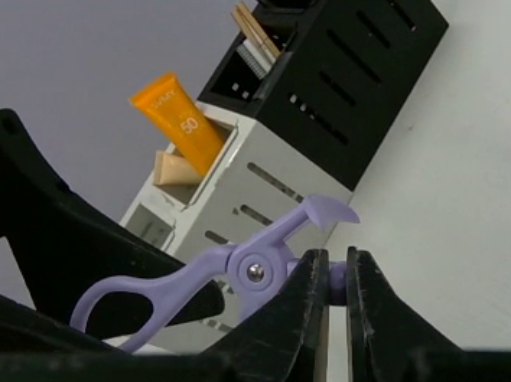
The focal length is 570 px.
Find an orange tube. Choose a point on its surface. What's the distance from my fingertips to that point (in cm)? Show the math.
Where the fingertips would meet: at (337, 261), depth ≈ 14.9 cm
Orange tube: at (163, 101), depth ≈ 47.4 cm
Forward = object depth − fingertip depth = 47.4 − 14.9 = 32.5 cm
Right of the fingertips ≈ -14.5 cm
Down from the fingertips ≈ -8.8 cm
Straight-line distance = √(forward² + right² + down²) = √(32.5² + (-14.5)² + (-8.8)²) = 36.7 cm
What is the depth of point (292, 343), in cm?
8.5
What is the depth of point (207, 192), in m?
0.429
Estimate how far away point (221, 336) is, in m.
0.088
